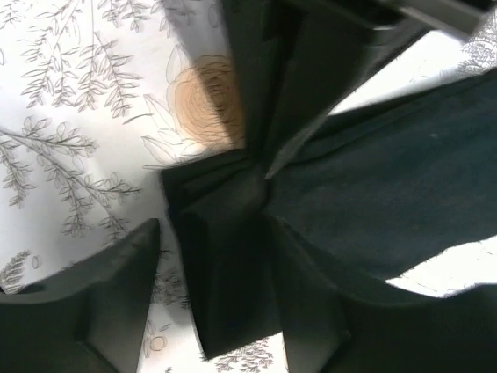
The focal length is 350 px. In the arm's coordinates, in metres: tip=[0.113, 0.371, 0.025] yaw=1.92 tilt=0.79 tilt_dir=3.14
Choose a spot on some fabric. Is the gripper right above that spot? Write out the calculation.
Fabric: at (10, 23)
Where the gripper would land: (213, 226)
Error right in the image ≈ -0.074 m
Error up in the image ≈ 0.079 m
Image right, in the arm's axes = (cos(yaw), sin(yaw)) = (cos(1.92), sin(1.92)) = (-0.342, 0.940)
Image up, in the arm's axes = (-sin(yaw), cos(yaw)) = (-0.940, -0.342)
Move = error right * image right + error up * image up = -0.074 * (-0.342, 0.940) + 0.079 * (-0.940, -0.342) = (-0.049, -0.097) m
Target = tip + move = (0.113, 0.371) + (-0.049, -0.097) = (0.064, 0.274) m
Distance to move = sqrt((-0.049)^2 + (-0.097)^2) = 0.109 m
Lined up (within 0.02 m)? 0.109 >= 0.02, so no
